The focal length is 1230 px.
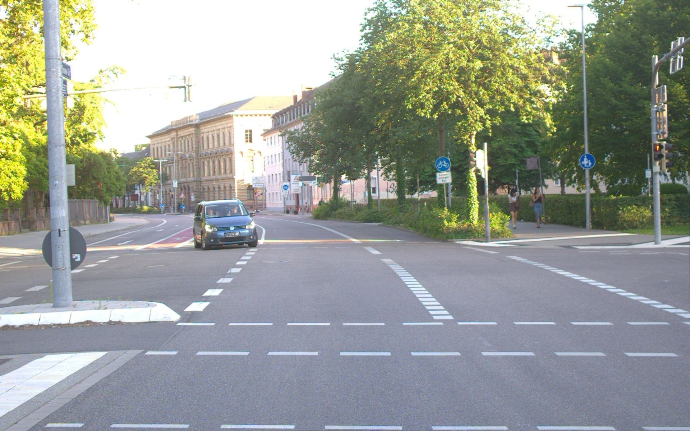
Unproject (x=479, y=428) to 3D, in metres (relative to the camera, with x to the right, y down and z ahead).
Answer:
(0.92, 1.46, 8.29)

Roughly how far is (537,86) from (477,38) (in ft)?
30.9

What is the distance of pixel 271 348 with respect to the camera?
12746 mm

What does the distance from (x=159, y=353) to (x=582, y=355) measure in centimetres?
421

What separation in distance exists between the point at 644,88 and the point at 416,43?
870 centimetres

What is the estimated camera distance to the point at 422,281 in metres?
22.4

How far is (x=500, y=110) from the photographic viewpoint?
46646 mm

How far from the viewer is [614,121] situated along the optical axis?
47007 mm

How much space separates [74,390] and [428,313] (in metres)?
7.74

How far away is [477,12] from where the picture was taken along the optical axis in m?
44.7

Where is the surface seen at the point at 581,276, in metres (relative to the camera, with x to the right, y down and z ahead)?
(4.58, 1.24, 23.64)

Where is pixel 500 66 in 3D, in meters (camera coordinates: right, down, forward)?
(5.42, -4.92, 42.23)

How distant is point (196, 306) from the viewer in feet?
59.0

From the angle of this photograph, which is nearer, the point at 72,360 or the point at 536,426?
the point at 536,426

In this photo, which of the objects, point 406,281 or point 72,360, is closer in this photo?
point 72,360

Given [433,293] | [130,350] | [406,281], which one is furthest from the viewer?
[406,281]

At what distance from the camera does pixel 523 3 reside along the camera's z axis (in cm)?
4324

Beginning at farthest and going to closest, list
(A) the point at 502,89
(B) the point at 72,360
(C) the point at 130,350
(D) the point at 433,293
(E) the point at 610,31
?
(E) the point at 610,31, (A) the point at 502,89, (D) the point at 433,293, (C) the point at 130,350, (B) the point at 72,360

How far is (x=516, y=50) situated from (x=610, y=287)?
22396 millimetres

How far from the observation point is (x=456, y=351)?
12496 millimetres

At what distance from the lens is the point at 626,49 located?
47.3m

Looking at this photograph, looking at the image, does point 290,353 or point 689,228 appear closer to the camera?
point 290,353

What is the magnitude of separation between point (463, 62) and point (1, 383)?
110 feet
